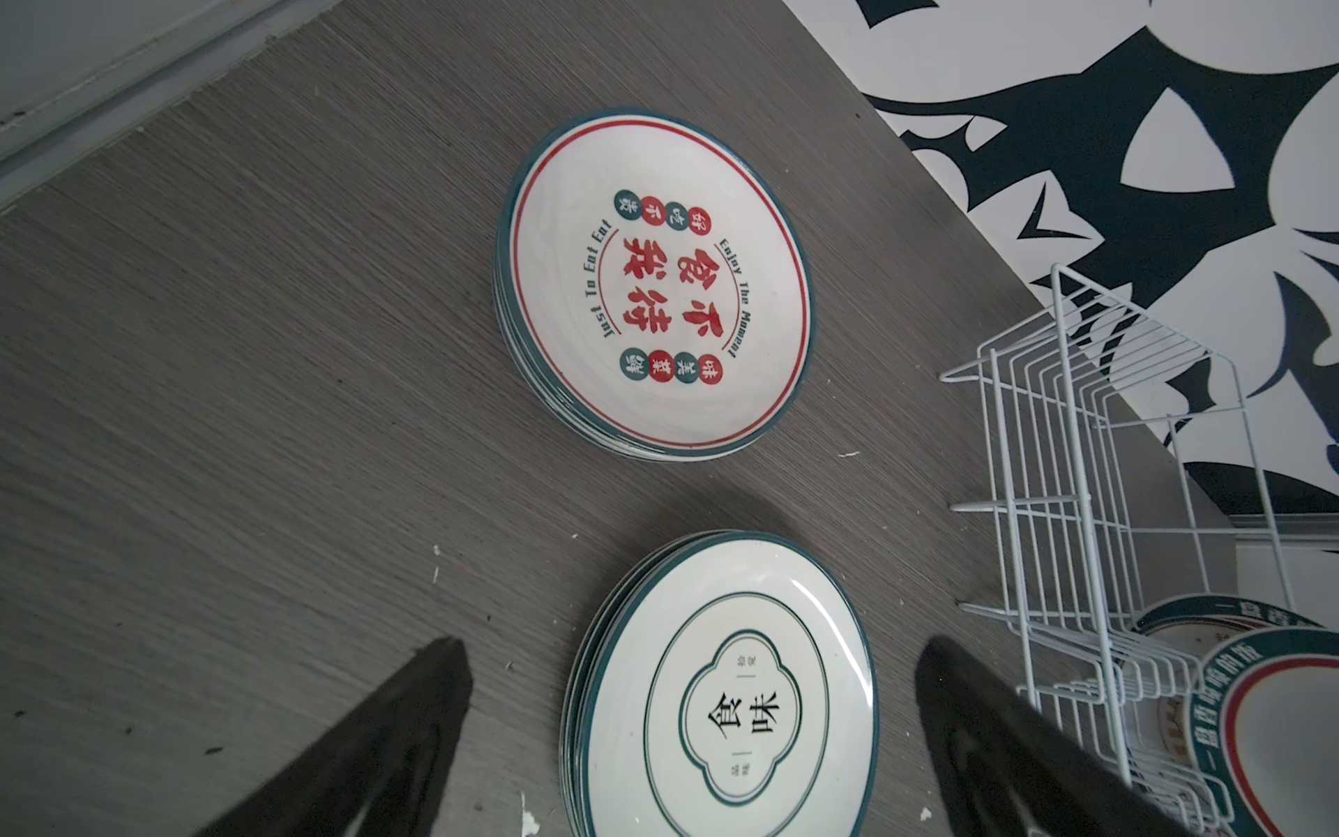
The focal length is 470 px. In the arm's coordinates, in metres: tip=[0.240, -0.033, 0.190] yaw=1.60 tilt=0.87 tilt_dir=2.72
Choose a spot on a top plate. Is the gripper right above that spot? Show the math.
Top plate: at (648, 248)
Spot straight below the gripper: (528, 596)
Offset right in the picture: about 0.047 m
Offset up in the picture: about 0.186 m
Picture right, in the arm's axes = (cos(yaw), sin(yaw)) = (cos(1.60), sin(1.60)) = (-0.029, 1.000)
Picture up, in the arm's axes = (-sin(yaw), cos(yaw)) = (-1.000, -0.029)
Move = offset right * picture right + offset up * picture up = 0.047 * (-0.029, 1.000) + 0.186 * (-1.000, -0.029) = (-0.187, 0.042) m
Goal = tip + move = (0.240, -0.033) + (-0.187, 0.042) = (0.053, 0.009) m
Distance to move = sqrt((-0.187)^2 + 0.042^2) = 0.192 m
Lined up (within 0.02 m)? 0.192 >= 0.02, so no
